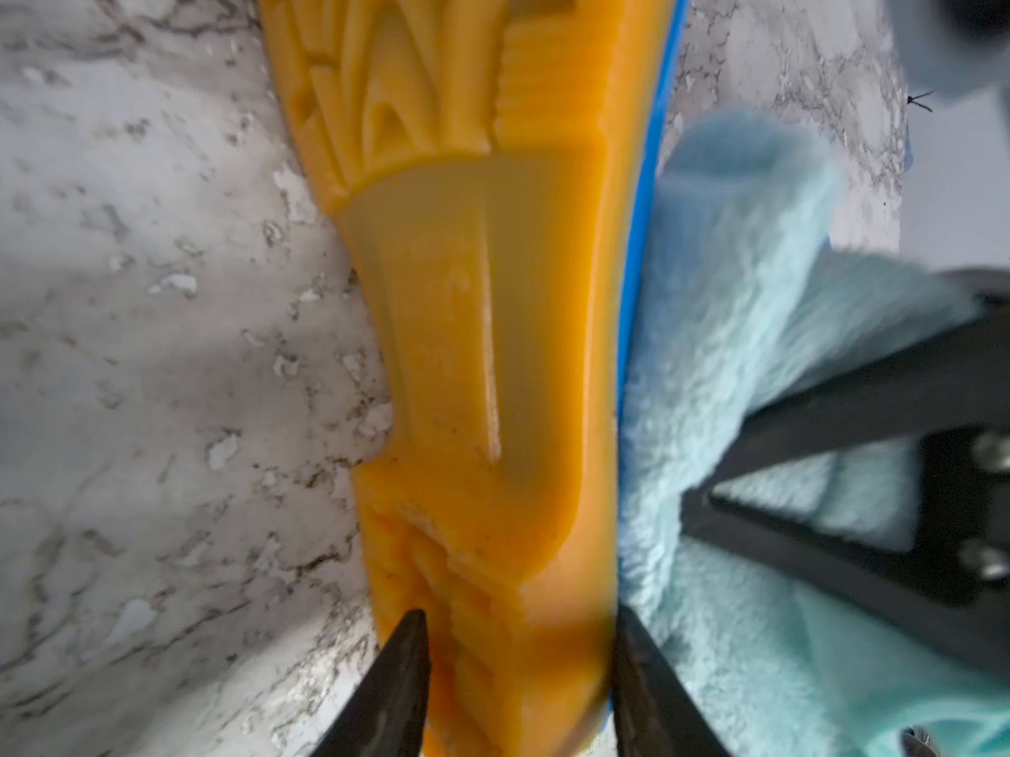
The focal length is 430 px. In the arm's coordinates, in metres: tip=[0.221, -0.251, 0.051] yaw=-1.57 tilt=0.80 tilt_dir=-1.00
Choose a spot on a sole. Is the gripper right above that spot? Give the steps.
Sole: pixel (469, 114)
Where the gripper would land: (510, 625)
Offset right in the picture ≈ -0.023 m
Offset up in the picture ≈ 0.088 m
Picture right, in the arm's axes = (cos(yaw), sin(yaw)) = (cos(-1.57), sin(-1.57)) = (0.001, -1.000)
Picture up, in the arm's axes = (-sin(yaw), cos(yaw)) = (1.000, 0.001)
Move = offset right · picture right + offset up · picture up = -0.023 · (0.001, -1.000) + 0.088 · (1.000, 0.001) = (0.088, 0.023) m
New position = tip + move = (0.221, -0.251) + (0.088, 0.023) = (0.309, -0.228) m
Length of the move = √(0.088² + 0.023²) = 0.091 m
Lined up (within 0.02 m)? 0.091 ≥ 0.02, so no
